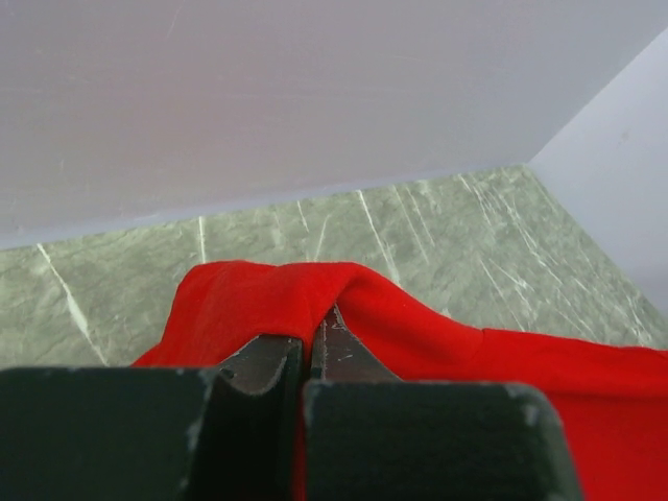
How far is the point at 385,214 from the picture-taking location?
0.367m

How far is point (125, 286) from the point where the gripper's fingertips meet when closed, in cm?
13.4

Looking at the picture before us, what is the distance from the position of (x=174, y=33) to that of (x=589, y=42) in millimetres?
398

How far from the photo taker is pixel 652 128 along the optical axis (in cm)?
48.4

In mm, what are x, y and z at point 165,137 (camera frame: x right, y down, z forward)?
(-91, -63, 221)

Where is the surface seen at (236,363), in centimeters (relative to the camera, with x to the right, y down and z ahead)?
(-1.9, 2.2, 8.2)

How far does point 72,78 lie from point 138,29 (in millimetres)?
35

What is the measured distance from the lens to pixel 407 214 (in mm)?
381

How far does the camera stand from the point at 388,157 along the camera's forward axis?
1.202 feet

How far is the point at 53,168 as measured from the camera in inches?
7.84

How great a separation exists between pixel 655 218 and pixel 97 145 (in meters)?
0.597

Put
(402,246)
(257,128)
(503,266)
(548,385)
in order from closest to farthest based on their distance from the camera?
1. (257,128)
2. (548,385)
3. (402,246)
4. (503,266)

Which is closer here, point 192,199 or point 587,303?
point 192,199

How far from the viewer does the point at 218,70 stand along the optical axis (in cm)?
20.7

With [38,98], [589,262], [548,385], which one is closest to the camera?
[38,98]

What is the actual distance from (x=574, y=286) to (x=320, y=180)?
1.004 ft

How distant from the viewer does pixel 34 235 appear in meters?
0.218

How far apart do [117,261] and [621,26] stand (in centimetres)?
50.1

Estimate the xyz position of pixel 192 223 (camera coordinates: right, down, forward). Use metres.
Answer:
(-0.093, -0.019, 0.271)

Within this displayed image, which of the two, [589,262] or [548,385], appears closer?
[548,385]

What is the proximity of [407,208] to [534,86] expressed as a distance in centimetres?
18.4

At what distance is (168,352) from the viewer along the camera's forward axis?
200 mm

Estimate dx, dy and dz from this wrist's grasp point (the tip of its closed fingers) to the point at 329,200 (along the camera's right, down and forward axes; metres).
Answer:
(0.003, -0.062, 0.195)

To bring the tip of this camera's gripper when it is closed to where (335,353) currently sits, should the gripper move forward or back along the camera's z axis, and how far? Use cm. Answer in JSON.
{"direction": "back", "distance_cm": 6.0}

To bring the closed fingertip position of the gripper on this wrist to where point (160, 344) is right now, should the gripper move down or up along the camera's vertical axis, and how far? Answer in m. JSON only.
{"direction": "down", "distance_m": 0.030}

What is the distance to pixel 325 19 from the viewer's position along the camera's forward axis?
8.45 inches

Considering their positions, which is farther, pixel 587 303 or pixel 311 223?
pixel 587 303
